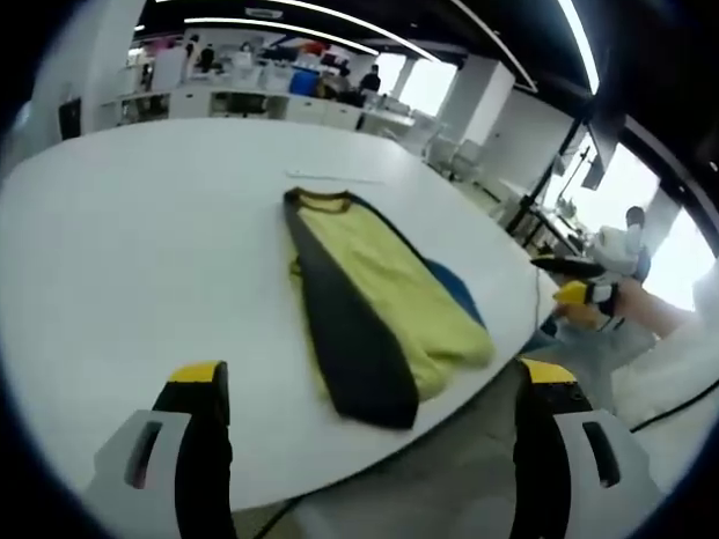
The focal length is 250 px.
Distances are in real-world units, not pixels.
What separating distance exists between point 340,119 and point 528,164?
3.81 m

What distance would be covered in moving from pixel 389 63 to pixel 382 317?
7.94 m

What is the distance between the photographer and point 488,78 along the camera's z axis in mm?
2845

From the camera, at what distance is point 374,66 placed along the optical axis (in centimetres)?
363.5

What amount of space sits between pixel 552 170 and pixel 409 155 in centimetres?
70.8

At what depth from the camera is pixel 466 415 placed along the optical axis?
0.27 metres

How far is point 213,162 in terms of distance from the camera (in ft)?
1.62

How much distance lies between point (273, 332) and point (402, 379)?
0.15 metres

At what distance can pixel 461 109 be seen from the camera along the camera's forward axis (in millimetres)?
3498

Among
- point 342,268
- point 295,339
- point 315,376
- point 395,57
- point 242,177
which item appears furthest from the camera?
point 395,57

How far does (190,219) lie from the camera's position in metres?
0.34

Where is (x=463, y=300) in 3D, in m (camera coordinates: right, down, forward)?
(0.181, 0.055, 0.401)

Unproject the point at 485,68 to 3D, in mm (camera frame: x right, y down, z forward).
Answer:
(2192, -3540, 2802)

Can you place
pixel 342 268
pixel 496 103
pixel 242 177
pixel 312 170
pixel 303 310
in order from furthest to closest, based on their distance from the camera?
pixel 496 103 > pixel 312 170 > pixel 242 177 > pixel 342 268 > pixel 303 310

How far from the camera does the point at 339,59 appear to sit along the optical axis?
370.2 centimetres

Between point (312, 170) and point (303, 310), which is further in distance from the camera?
point (312, 170)

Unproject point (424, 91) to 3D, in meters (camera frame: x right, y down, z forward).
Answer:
(1.634, -4.591, 4.986)

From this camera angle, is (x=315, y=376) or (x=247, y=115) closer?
(x=315, y=376)

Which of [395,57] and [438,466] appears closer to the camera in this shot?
[438,466]

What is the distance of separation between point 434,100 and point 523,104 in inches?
89.53

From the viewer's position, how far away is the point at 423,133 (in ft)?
7.63

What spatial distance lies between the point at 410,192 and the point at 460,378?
1.899ft

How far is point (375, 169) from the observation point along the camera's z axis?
777 millimetres
